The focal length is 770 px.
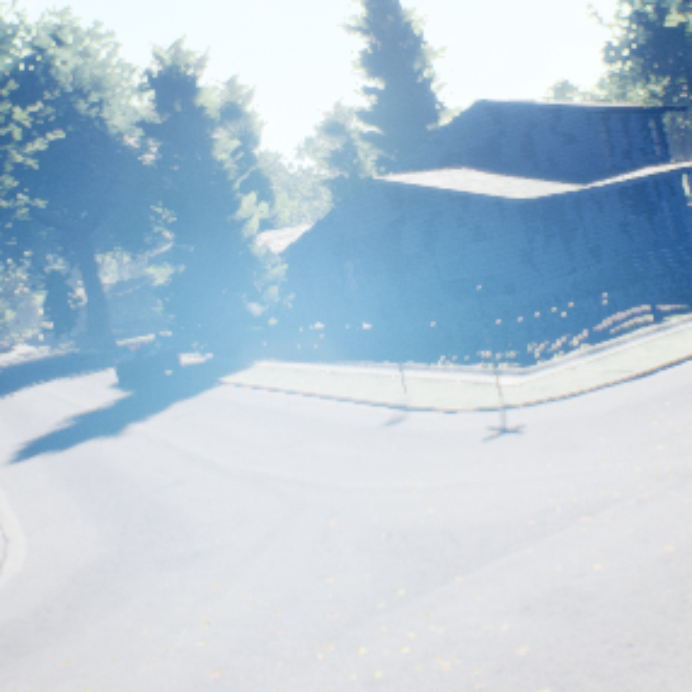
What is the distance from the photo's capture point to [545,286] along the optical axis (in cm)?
3102

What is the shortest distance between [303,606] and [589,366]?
11.3 meters

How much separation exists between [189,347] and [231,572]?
113 feet

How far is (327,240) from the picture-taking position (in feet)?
114

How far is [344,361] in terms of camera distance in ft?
91.1

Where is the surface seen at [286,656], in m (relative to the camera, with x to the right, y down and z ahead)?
(-0.61, 2.97, 8.32)

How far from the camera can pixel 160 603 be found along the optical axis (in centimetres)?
1021

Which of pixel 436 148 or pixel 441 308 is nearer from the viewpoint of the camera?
pixel 441 308

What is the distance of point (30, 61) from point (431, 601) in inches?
2462

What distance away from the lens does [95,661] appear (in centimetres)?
901

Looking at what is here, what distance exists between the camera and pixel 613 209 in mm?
37069

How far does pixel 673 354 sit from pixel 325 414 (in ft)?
26.8

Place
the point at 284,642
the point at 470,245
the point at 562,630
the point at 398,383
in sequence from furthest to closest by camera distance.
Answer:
the point at 470,245
the point at 398,383
the point at 284,642
the point at 562,630

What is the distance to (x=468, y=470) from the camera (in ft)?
42.6

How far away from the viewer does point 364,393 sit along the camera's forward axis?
2102 cm

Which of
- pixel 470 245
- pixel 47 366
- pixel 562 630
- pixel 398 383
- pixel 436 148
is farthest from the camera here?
pixel 47 366

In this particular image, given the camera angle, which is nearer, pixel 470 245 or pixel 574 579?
pixel 574 579

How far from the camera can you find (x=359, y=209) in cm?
3330

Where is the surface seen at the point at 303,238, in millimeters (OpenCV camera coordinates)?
(-1975, -5098, 35104)

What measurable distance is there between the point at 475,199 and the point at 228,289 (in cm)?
1298

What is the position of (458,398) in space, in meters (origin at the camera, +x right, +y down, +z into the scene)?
(2.49, 1.01, 18.07)

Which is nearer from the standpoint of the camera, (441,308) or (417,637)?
(417,637)

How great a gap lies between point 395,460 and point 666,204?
34.3 metres
